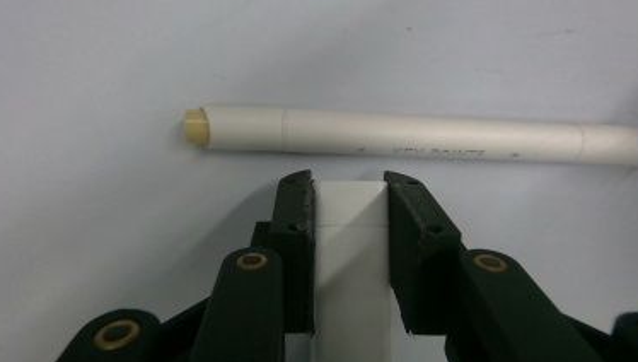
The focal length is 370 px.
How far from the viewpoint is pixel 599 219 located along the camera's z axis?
0.396 ft

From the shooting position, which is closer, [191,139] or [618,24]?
[191,139]

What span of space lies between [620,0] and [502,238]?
10.3 cm

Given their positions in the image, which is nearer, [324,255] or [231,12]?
[324,255]

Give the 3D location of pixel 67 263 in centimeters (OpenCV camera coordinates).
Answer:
(-7.4, 2.4, 10.7)

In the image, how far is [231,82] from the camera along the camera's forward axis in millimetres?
121

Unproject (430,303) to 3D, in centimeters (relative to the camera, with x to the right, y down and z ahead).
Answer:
(2.3, 2.5, 7.6)

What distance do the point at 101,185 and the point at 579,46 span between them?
16.9 cm

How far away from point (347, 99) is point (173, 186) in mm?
62

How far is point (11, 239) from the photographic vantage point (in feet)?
0.352

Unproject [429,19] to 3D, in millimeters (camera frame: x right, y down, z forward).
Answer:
(39, -57, 130)

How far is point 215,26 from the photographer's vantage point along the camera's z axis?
0.124 metres

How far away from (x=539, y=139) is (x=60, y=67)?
0.153 metres

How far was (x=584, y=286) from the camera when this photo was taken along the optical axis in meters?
0.117

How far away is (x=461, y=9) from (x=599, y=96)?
5.7 centimetres

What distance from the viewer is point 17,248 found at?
0.107 m

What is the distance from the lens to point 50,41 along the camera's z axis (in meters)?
0.119

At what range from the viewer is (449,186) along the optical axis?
119mm

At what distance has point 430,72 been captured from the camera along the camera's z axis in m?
0.126

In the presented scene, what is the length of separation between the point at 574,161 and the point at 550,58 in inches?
1.55
